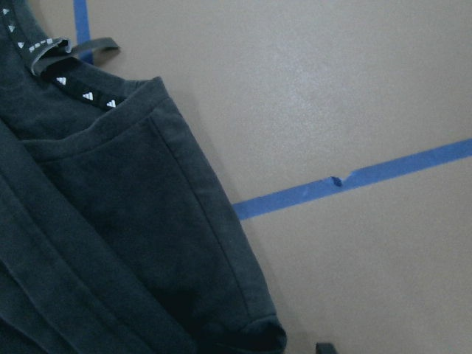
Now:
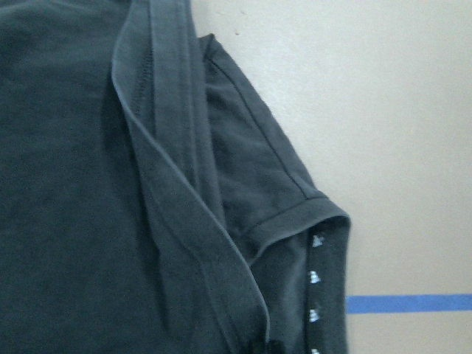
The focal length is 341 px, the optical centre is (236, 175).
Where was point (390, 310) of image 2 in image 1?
[403, 175]
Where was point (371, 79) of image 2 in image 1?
out of view
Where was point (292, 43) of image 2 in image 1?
out of view
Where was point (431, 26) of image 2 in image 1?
out of view
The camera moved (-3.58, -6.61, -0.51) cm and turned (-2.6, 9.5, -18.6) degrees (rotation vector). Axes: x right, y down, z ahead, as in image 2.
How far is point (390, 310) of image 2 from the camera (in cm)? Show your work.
Match in image 1: (403, 175)
Lens distortion: small
With the camera's turn undone = (403, 175) rotated by (2.6, -9.5, 18.6) degrees = (333, 201)
Parallax in y = 201 - 310 = -109 px
Pixels from centre = 201 - 175 = 26 px
Depth = (focal length · move down - pixels from centre · move ahead) / parallax = (341 · (-6.61) - 26 · (-0.51)) / (-109) = (-2254.01 - (-13.26)) / (-109) = -2240.75 / (-109) = 20.6 cm
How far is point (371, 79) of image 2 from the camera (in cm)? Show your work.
Match in image 1: out of view, so can't triangulate
Depth by eye ≈ 26.2 cm
